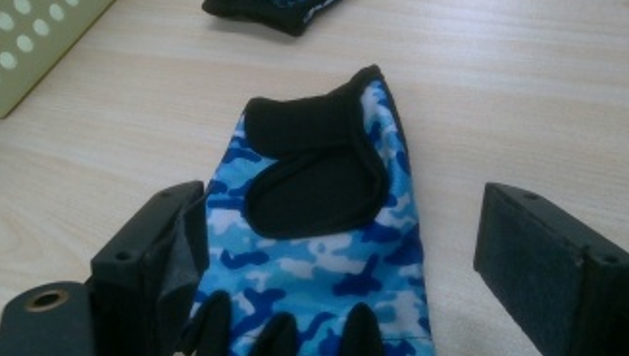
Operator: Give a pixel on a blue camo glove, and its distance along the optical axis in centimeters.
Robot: x=320, y=245, 15 cm
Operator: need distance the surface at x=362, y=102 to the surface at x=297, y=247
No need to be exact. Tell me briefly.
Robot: About 7 cm.
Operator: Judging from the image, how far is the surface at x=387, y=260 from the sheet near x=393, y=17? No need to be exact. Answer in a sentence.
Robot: I don't see the sheet anywhere in the frame.
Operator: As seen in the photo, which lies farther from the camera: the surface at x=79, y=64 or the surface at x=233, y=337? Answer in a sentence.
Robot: The surface at x=79, y=64, it's more distant.
